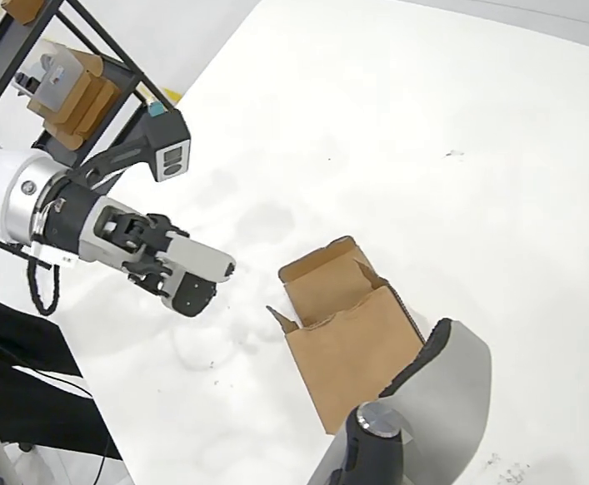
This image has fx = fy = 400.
When the spot at pixel (398, 450) and the carton at (346, 354) are compared by distance to the camera, the closer is the spot at pixel (398, 450).
In terms of distance to the camera, between the spot at pixel (232, 4) and the spot at pixel (54, 369) the larger belongs to the spot at pixel (232, 4).
The z-distance from the camera to the spot at pixel (311, 263) is 41 cm.
The spot at pixel (374, 373) sits 28 cm from the camera.
The spot at pixel (342, 96) is at a depth of 51 cm.
The estimated depth of the spot at pixel (214, 314) from the camera is 45 cm.
distance from the spot at pixel (374, 373) to the spot at pixel (54, 369) is roughly 90 cm
